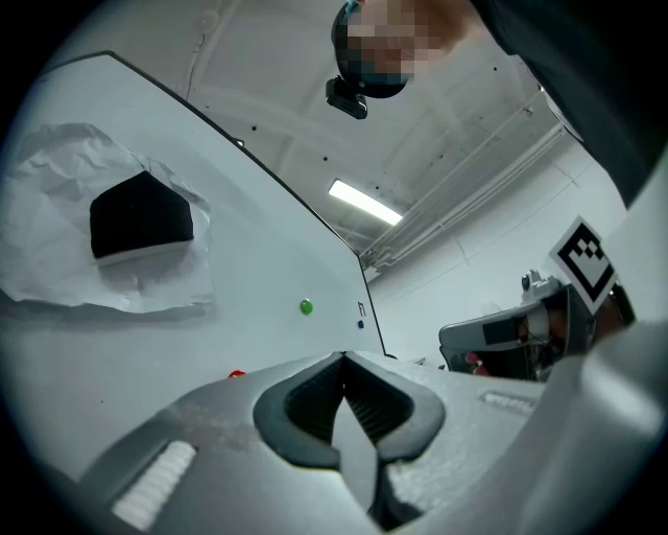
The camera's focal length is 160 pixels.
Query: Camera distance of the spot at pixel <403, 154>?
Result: Roughly 2.163 meters.
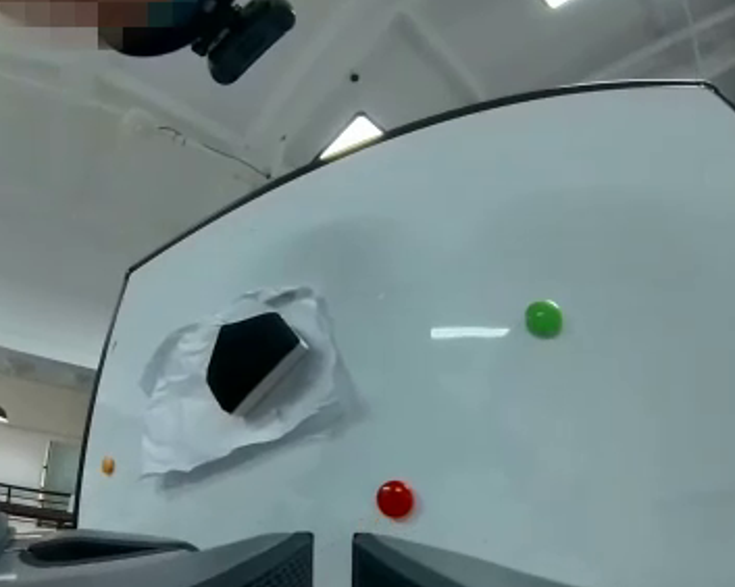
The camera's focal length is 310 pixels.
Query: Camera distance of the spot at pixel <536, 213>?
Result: Roughly 0.319 meters.
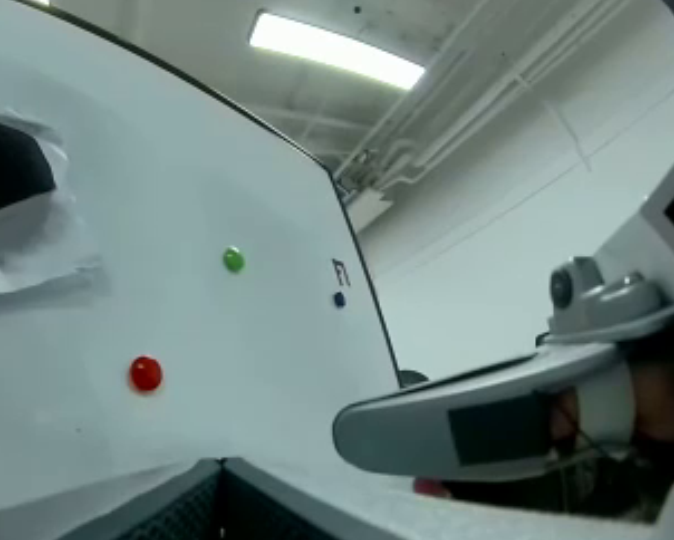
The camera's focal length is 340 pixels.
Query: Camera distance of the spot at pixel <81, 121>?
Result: Roughly 0.270 meters.
